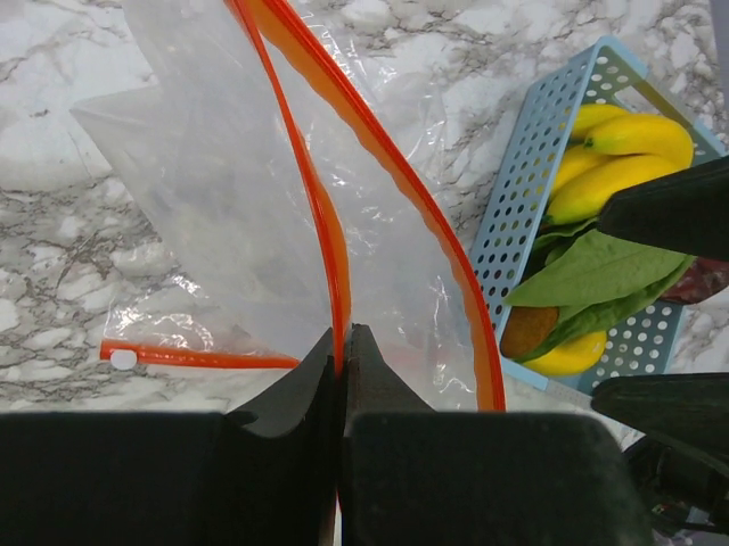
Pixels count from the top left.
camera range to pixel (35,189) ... 0.278 metres
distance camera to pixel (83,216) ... 0.289 metres
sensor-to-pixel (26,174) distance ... 0.276 metres
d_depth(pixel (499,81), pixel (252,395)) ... 0.089 metres
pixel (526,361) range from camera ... 0.373 metres
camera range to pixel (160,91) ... 0.305 metres
